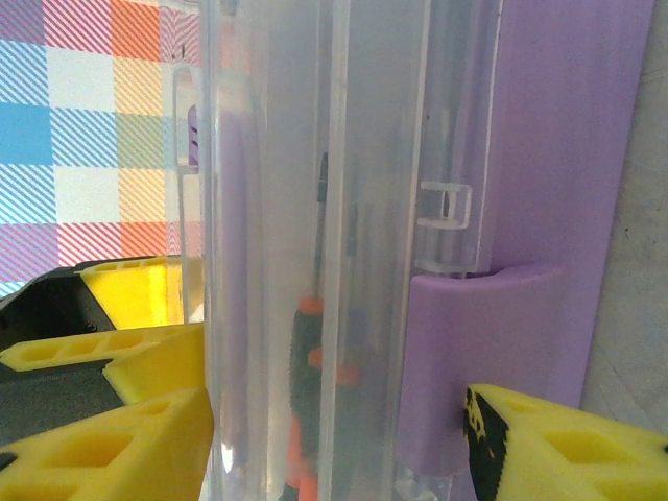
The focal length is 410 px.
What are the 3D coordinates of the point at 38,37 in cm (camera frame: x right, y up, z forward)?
(-42.8, 31.6, 59.9)

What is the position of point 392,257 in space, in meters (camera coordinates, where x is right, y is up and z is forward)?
(0.015, -0.001, 0.099)

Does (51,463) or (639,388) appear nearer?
(51,463)

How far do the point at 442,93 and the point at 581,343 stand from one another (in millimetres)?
99

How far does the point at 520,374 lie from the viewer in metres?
0.106

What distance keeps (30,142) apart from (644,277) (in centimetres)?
74.4

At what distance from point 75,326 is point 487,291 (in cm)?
20.1

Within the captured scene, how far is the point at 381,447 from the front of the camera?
4.14 inches

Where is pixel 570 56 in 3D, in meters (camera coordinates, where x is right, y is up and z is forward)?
(0.064, 0.052, 0.108)

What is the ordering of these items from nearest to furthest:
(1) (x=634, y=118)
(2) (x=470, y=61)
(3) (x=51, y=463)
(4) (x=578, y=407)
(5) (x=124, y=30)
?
(3) (x=51, y=463) < (2) (x=470, y=61) < (1) (x=634, y=118) < (4) (x=578, y=407) < (5) (x=124, y=30)

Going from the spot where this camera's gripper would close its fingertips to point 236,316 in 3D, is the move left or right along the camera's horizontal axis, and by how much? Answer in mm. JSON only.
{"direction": "left", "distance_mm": 24}

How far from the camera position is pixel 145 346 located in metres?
0.122

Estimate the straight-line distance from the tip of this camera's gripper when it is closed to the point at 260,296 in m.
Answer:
0.031

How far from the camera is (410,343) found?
99mm

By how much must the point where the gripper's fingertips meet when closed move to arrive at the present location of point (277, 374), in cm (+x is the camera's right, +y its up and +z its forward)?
(-1.5, 0.4, 1.1)

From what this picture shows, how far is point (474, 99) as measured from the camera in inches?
3.76

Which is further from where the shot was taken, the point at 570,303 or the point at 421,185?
the point at 570,303

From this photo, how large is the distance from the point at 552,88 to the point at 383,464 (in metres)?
0.108

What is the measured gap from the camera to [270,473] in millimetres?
109

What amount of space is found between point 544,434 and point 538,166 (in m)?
0.071

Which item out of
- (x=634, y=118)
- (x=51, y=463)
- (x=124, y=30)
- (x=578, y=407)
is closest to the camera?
(x=51, y=463)

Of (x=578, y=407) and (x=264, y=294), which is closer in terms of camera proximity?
(x=264, y=294)

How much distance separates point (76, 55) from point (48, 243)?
11.45 inches

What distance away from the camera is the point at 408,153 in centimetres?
9.6

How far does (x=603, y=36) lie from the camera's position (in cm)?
11.3

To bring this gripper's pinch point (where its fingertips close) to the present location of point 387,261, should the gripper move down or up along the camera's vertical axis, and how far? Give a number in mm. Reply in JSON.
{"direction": "up", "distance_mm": 33}

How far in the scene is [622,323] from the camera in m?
0.132
